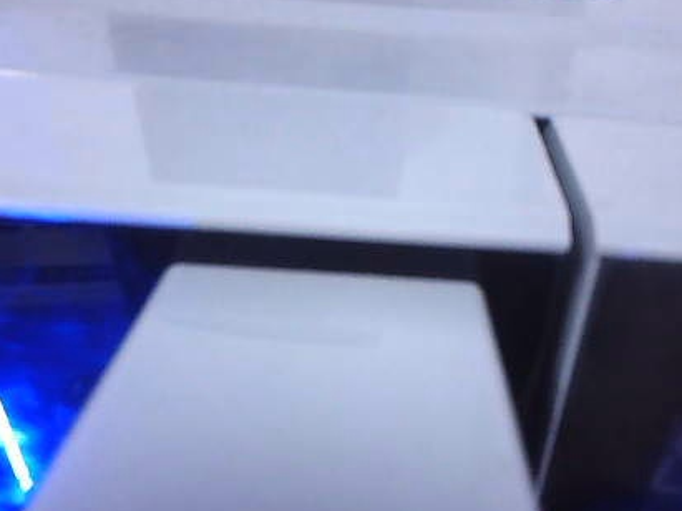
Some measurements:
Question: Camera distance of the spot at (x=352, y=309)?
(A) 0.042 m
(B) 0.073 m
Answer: (B) 0.073 m

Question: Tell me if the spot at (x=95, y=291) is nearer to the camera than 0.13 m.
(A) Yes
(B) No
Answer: (A) Yes

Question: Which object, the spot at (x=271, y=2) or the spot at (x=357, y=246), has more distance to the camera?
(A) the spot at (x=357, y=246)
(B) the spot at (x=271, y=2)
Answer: (B) the spot at (x=271, y=2)

